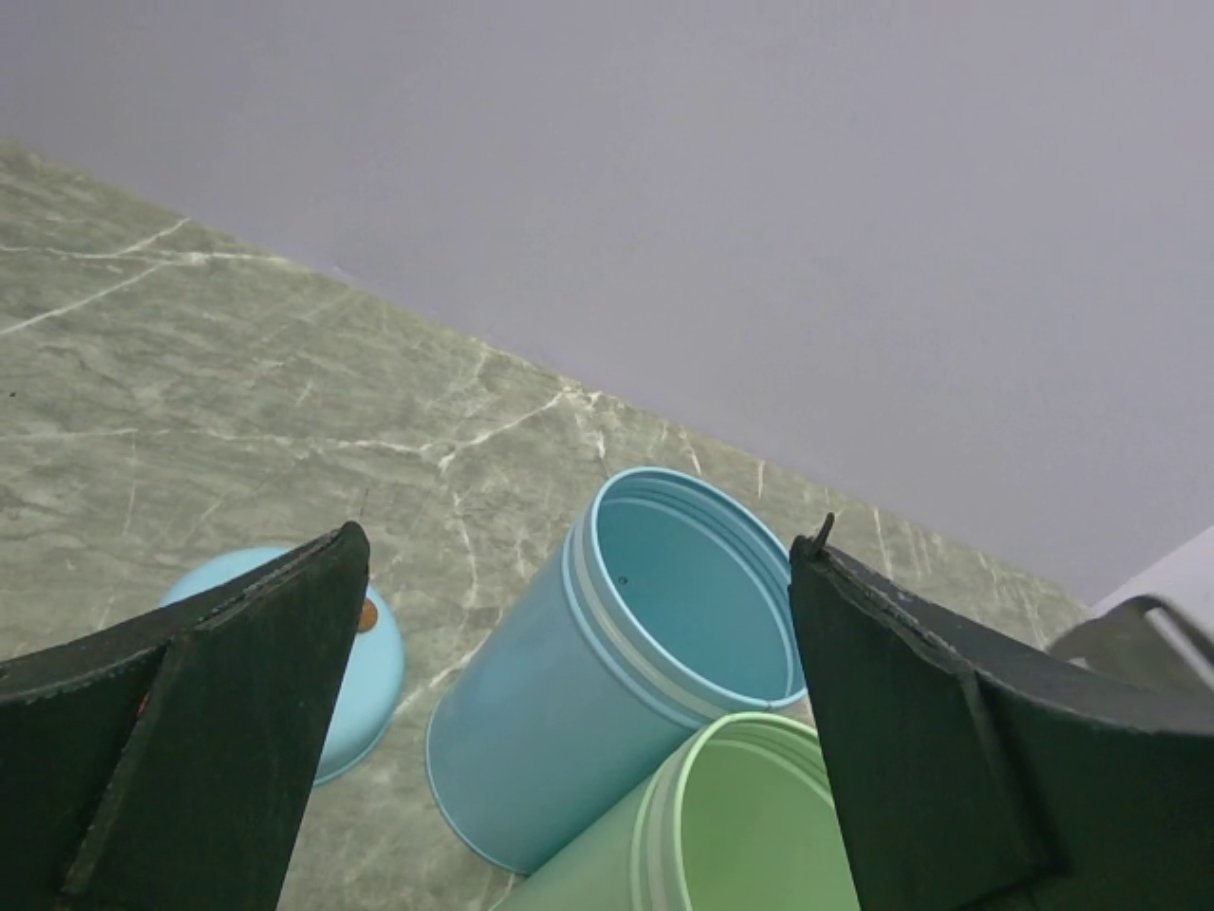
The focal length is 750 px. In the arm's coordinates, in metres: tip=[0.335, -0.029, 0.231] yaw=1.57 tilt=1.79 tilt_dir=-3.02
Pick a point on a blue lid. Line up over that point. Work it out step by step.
Blue lid: at (372, 682)
Going straight down, the gripper lands: below the picture
Error right in the picture: about -0.001 m
Error up in the picture: about 0.094 m
Picture right, in the arm's axes = (cos(yaw), sin(yaw)) = (cos(1.57), sin(1.57)) = (0.001, 1.000)
Picture up, in the arm's axes = (-sin(yaw), cos(yaw)) = (-1.000, 0.001)
Move = error right * picture right + error up * picture up = -0.001 * (0.001, 1.000) + 0.094 * (-1.000, 0.001) = (-0.094, -0.001) m
Target = tip + move = (0.335, -0.029) + (-0.094, -0.001) = (0.241, -0.030) m
Length of the move = sqrt((-0.094)^2 + (-0.001)^2) = 0.094 m
Lined up before the move (within 0.02 m)? 0.094 >= 0.02, so no
